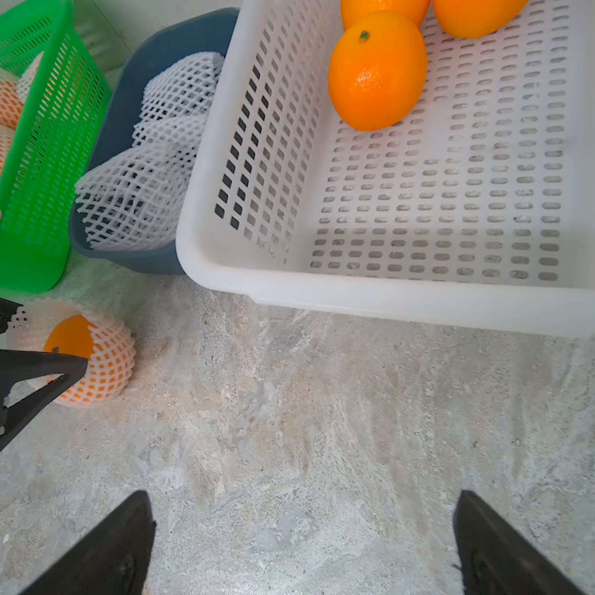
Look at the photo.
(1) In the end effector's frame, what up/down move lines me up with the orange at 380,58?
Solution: Up by 13.5 cm
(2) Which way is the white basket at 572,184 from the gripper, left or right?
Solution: Right
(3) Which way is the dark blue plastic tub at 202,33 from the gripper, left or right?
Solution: Left
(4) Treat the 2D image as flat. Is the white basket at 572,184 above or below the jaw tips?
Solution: Above
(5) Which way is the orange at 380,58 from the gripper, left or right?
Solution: Right
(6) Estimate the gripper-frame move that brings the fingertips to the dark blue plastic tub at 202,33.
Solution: Left by 10.3 cm, then up by 17.6 cm, then forward by 36.7 cm
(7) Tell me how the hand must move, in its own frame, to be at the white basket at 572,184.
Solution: Right by 18.2 cm, then up by 6.1 cm, then forward by 17.5 cm
